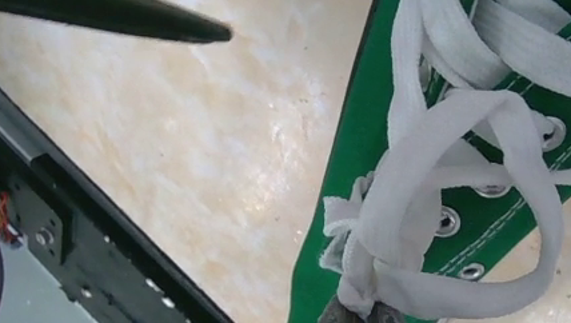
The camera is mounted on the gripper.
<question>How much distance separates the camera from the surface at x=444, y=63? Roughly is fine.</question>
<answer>Roughly 5 in.</answer>
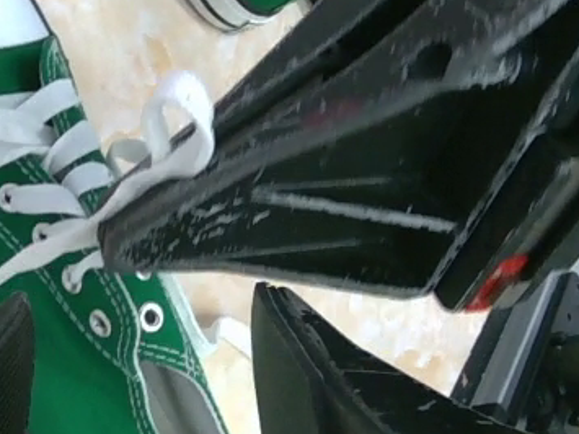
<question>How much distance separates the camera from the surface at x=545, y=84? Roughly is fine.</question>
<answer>Roughly 6 in.</answer>
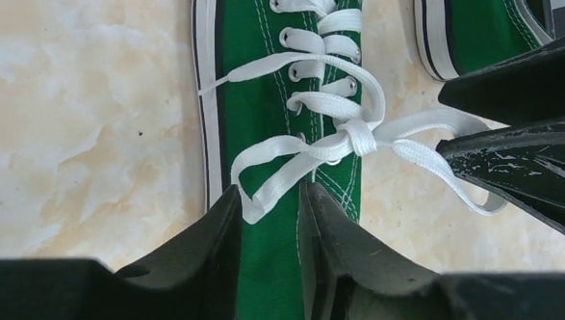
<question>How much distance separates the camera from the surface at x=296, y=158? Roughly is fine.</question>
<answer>Roughly 7 in.</answer>
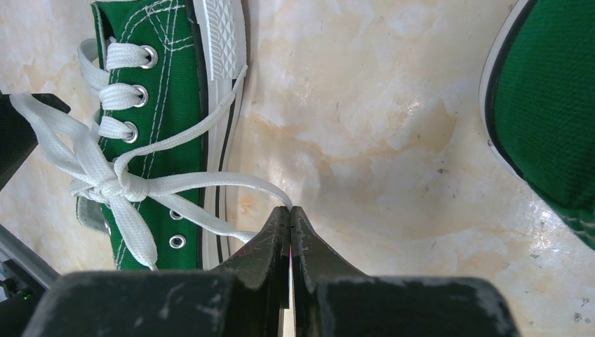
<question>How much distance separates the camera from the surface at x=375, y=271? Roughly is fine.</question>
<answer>Roughly 6 in.</answer>
